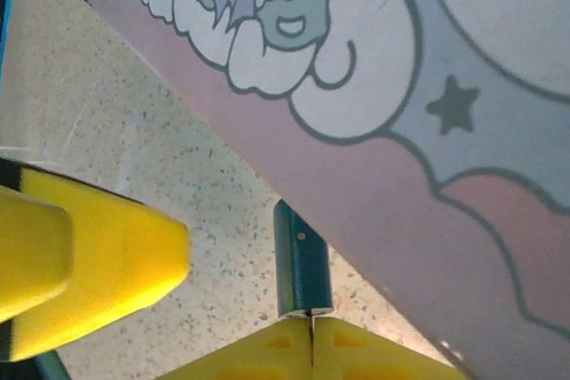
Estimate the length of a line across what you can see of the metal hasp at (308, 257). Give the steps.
True size ≈ 1.0 cm
Edges: (276, 259), (327, 256)
Size in pixels = √((327 − 276)² + (259 − 256)²) = 51 px
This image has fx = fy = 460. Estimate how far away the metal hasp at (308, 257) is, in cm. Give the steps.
Depth = focal length × true size / size in pixels = 460 × 1.0 / 51 = 9.0 cm
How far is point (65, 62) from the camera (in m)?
0.369
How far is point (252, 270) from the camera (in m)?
0.185
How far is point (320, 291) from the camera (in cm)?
8.9
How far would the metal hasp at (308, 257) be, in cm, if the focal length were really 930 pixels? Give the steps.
Depth = focal length × true size / size in pixels = 930 × 1.0 / 51 = 18.2 cm
